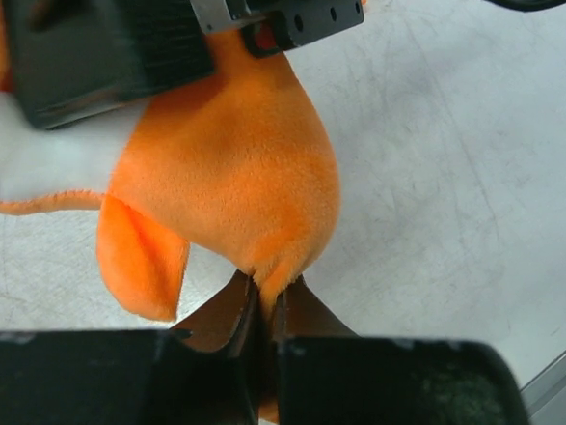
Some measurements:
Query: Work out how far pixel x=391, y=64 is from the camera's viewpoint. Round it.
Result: 38cm
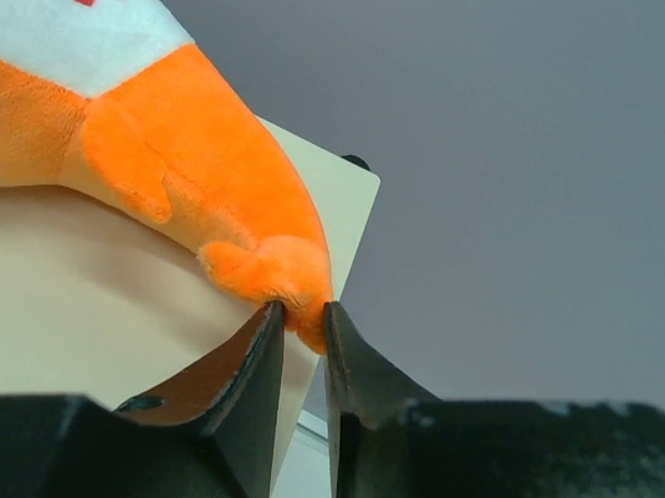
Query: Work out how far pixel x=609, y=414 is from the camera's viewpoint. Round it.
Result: 3cm
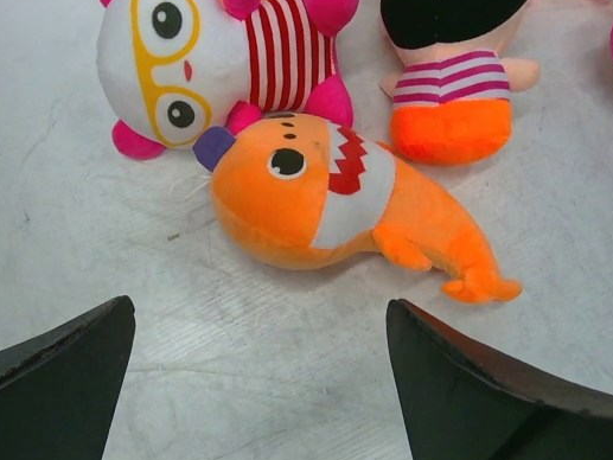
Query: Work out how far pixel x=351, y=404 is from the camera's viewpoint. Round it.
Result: 35cm
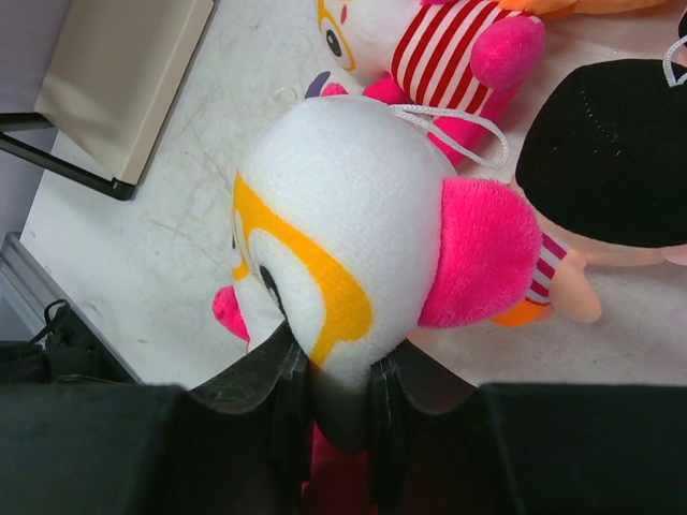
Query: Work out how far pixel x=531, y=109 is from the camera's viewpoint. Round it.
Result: 31cm
